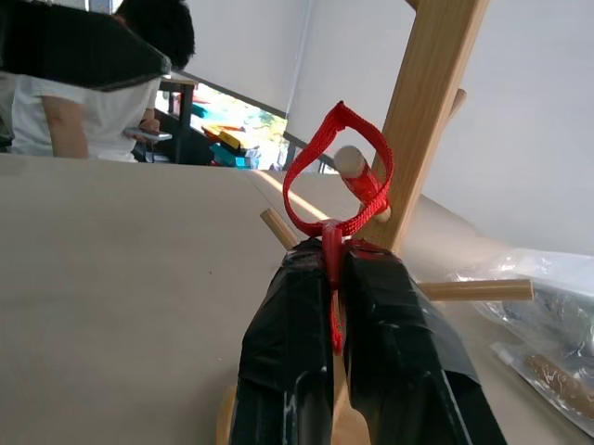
Quick one: depth of the point at (430, 286)?

15.2 centimeters

The point at (83, 81) is how far from the camera?

13.4 centimeters

Find the depth of the point at (508, 353).

35.2 centimeters

In this picture, how far from the camera is the point at (550, 299)?

36.1 centimeters

Need to know how much deeper the point at (265, 183) is than the point at (453, 74).

50.0 centimeters

